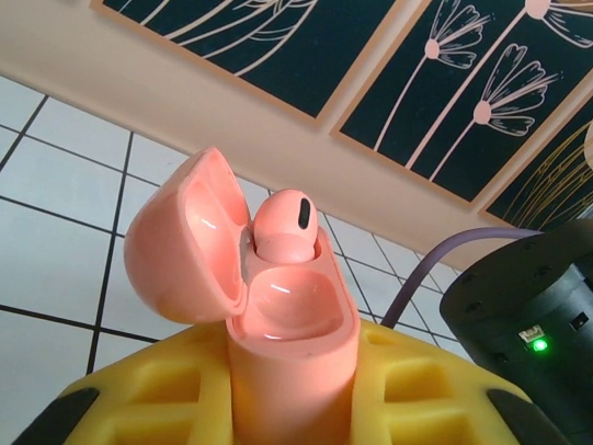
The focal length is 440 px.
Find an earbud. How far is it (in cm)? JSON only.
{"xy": [284, 228], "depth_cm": 9.2}
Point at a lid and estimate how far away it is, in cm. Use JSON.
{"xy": [184, 239], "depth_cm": 6.2}
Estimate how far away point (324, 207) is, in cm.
71.4
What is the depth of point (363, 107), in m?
0.631
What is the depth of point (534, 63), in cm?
64.9
